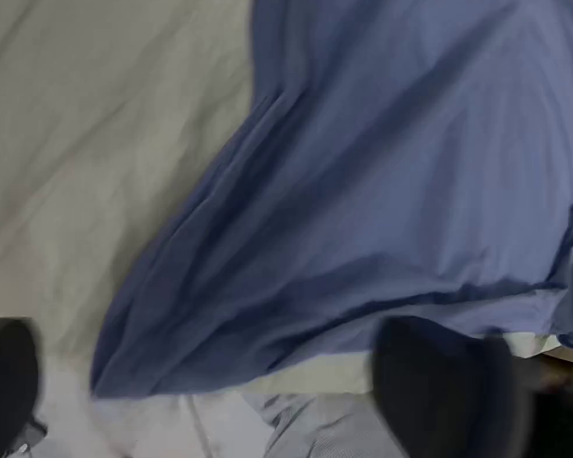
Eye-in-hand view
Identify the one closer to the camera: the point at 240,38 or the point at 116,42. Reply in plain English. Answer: The point at 116,42 is nearer.
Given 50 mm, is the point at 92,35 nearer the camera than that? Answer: no
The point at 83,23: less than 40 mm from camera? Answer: no
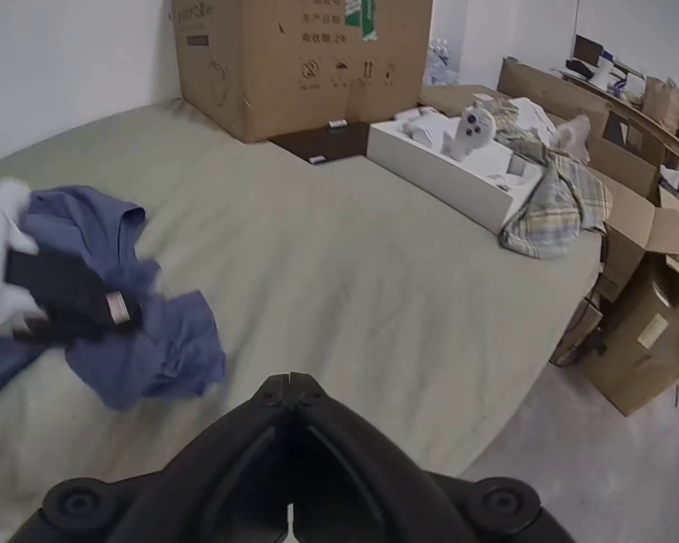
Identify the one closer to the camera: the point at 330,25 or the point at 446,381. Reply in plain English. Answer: The point at 446,381 is nearer.
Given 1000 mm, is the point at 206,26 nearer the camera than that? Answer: yes
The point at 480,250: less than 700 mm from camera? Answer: yes
